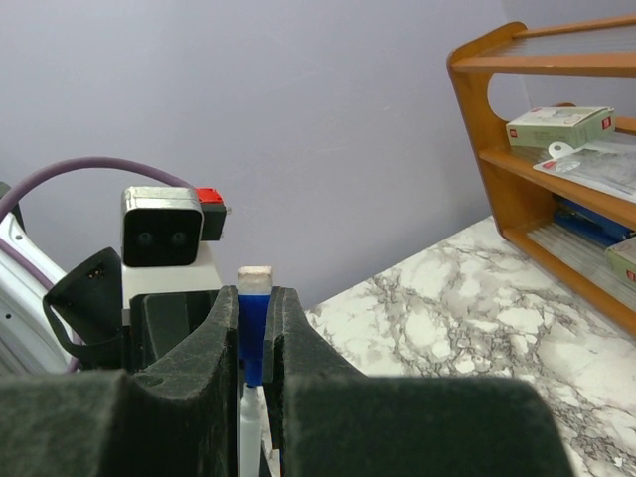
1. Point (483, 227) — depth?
784 millimetres
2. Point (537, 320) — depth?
543 millimetres
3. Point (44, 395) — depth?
31 millimetres
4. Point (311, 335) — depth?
98 millimetres
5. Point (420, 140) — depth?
784 millimetres
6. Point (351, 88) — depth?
728 millimetres
